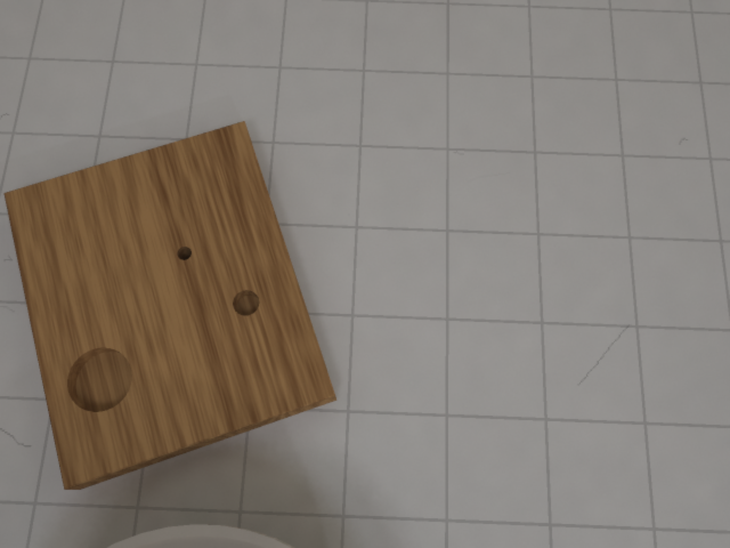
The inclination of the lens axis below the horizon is 72 deg.
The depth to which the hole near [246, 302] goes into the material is 0.7cm.
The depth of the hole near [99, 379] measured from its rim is 0.7cm.
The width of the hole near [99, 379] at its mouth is 2.2cm.
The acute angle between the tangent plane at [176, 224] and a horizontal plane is 0 deg.
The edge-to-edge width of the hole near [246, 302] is 0.9cm.
